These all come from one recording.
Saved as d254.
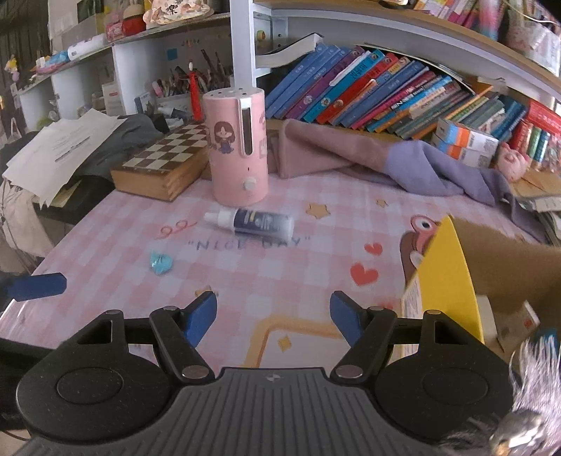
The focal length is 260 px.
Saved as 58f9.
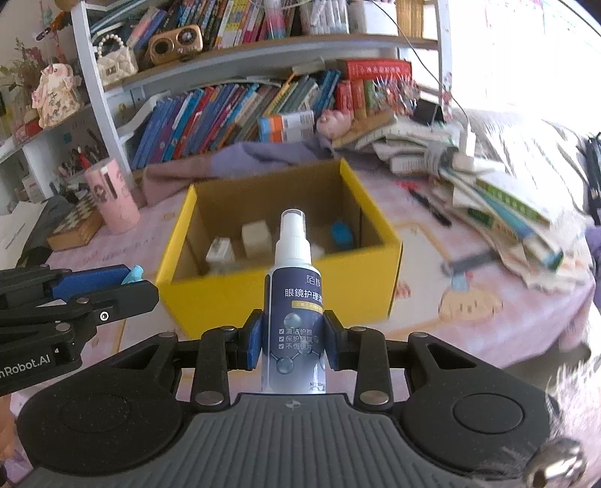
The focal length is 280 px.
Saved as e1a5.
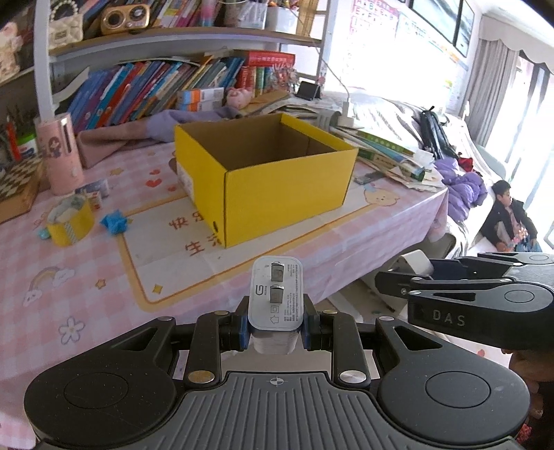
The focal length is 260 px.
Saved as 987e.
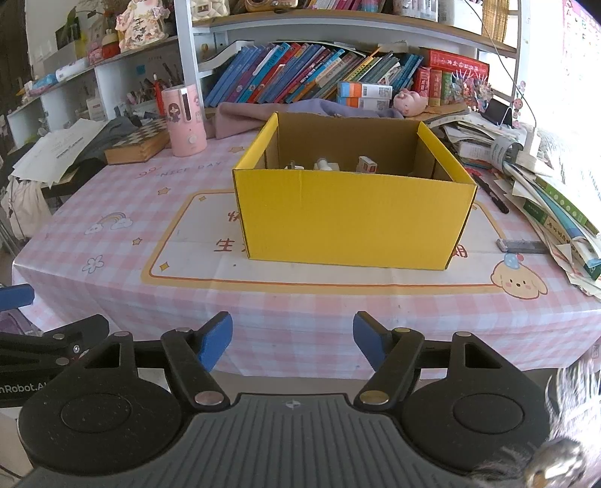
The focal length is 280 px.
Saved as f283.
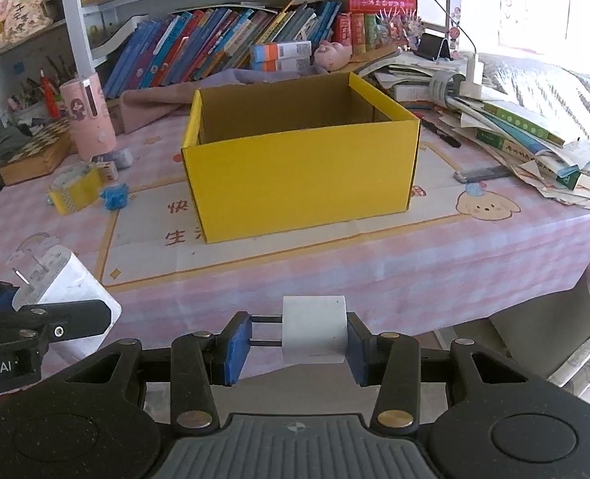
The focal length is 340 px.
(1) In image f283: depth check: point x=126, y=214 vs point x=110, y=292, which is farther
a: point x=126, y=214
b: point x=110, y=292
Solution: a
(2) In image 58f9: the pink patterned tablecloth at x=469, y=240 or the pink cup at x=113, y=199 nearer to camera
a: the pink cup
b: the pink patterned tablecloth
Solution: b
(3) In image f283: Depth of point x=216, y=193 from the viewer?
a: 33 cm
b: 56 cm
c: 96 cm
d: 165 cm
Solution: a
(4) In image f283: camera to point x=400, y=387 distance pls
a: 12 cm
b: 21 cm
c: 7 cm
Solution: c
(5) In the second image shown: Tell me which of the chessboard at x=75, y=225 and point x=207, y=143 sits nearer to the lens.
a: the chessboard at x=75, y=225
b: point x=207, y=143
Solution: a
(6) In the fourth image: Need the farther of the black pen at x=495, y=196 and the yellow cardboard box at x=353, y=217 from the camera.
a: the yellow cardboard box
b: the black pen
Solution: b
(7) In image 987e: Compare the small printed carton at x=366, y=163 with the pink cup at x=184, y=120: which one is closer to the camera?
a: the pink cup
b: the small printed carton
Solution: b
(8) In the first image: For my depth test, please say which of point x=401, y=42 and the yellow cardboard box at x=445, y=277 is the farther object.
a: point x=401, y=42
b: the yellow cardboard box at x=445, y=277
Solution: a
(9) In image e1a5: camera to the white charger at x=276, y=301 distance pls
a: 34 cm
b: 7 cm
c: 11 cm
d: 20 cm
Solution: c
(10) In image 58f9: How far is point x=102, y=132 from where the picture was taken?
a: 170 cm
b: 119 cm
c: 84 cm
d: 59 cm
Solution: d
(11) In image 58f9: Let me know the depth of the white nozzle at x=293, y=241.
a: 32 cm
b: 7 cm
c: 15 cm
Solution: c
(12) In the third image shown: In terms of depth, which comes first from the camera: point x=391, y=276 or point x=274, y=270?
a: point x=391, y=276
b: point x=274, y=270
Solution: b
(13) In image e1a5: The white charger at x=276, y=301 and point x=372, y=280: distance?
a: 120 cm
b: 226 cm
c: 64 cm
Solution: a
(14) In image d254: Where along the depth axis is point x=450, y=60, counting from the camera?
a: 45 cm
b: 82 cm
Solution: a
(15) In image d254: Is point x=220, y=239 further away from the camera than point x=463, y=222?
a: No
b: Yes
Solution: b
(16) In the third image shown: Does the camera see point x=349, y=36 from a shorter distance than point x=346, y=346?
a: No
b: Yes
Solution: a
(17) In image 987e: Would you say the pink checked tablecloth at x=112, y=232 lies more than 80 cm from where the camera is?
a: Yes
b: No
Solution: b
